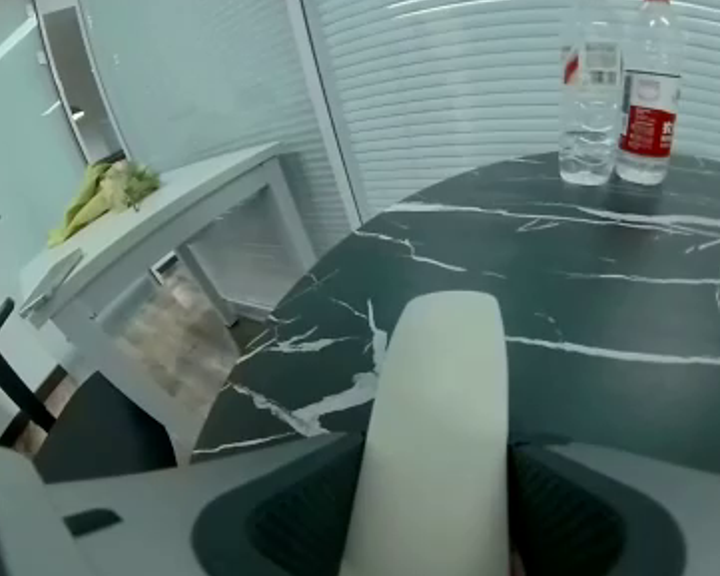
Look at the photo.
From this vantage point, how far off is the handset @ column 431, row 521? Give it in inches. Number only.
3.4
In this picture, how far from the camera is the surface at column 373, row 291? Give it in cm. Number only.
21.5
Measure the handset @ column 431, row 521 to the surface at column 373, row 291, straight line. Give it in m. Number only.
0.151
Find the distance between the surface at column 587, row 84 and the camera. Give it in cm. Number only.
19.9
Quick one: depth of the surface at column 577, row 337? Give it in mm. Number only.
132
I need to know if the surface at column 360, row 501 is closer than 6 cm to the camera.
no
